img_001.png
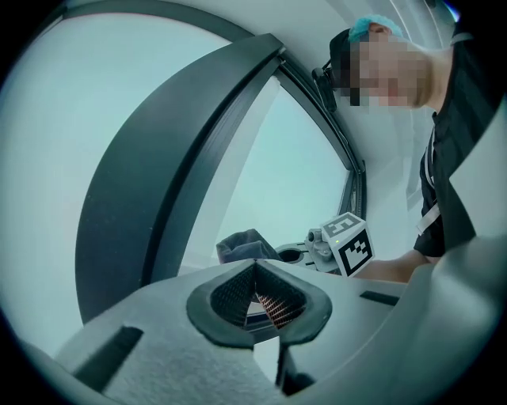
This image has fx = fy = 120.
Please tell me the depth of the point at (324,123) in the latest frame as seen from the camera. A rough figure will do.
Roughly 48 cm.
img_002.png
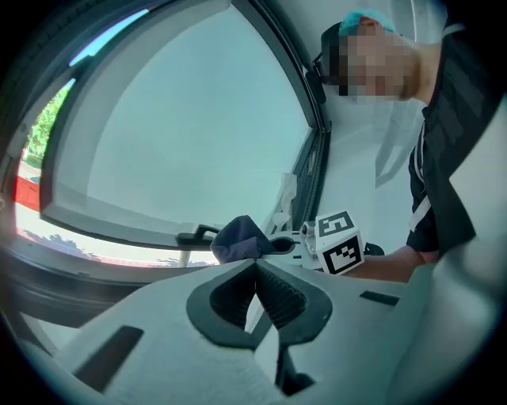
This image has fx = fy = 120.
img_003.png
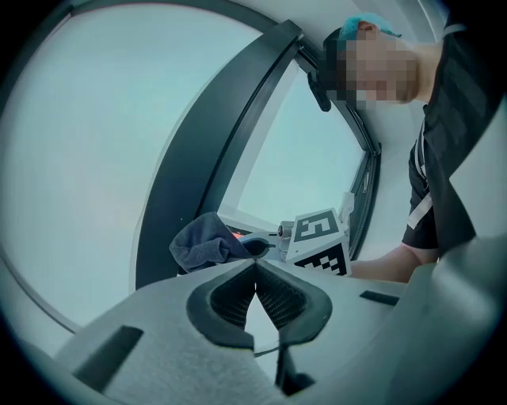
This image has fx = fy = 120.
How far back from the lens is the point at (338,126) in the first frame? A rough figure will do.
Roughly 44 cm.
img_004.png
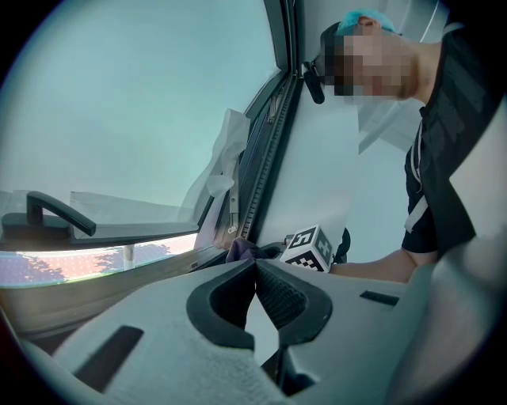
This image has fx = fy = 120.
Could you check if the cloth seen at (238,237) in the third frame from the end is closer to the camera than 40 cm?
Yes.
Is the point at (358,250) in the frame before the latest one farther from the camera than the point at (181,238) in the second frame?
Yes.
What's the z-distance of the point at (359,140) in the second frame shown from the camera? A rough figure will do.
Roughly 51 cm.
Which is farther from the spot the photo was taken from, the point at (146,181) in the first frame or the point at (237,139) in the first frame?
The point at (237,139) in the first frame.
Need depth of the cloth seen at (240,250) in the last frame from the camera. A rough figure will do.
Roughly 26 cm.
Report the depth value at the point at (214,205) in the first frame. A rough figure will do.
Roughly 32 cm.
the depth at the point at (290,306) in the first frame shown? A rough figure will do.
Roughly 6 cm.
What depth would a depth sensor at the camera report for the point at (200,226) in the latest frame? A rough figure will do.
Roughly 37 cm.
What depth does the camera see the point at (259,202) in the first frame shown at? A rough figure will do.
Roughly 39 cm.
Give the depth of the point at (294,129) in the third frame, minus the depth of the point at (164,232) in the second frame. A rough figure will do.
16 cm.
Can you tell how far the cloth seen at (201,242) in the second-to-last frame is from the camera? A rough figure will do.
Roughly 16 cm.
